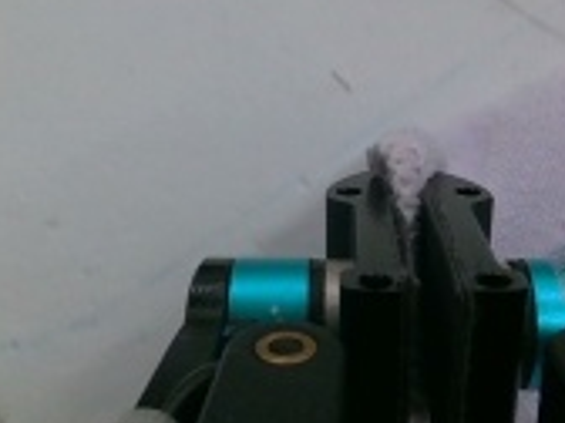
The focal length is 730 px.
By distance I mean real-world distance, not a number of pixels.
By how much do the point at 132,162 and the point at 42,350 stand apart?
0.036 metres

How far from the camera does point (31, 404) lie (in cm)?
11.2

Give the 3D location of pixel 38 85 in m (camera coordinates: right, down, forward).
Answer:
(-0.046, -0.024, 0.140)

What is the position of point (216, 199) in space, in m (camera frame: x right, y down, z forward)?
(-0.011, -0.002, 0.129)

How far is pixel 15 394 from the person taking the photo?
0.368 feet

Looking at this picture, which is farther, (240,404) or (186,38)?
(186,38)

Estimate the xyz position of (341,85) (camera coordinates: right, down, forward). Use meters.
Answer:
(0.012, -0.025, 0.142)

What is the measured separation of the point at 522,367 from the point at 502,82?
0.257 ft

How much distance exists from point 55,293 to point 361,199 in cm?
5.4

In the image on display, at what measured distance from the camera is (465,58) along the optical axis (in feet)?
0.478

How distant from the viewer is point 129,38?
0.146m

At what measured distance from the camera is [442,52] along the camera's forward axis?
0.147m

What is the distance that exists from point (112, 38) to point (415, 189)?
0.073m

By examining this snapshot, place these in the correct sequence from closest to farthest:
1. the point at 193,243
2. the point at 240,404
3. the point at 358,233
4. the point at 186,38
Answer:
1. the point at 240,404
2. the point at 358,233
3. the point at 193,243
4. the point at 186,38

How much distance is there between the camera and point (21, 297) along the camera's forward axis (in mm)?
120

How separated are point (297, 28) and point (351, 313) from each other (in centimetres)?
8.5

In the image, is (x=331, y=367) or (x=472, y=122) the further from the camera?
(x=472, y=122)

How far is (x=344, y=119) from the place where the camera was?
138 millimetres

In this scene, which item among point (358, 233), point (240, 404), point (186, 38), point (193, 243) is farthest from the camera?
point (186, 38)

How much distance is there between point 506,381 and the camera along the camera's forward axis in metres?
0.078

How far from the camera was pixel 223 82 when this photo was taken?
14.1cm

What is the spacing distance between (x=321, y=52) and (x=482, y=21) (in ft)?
0.117
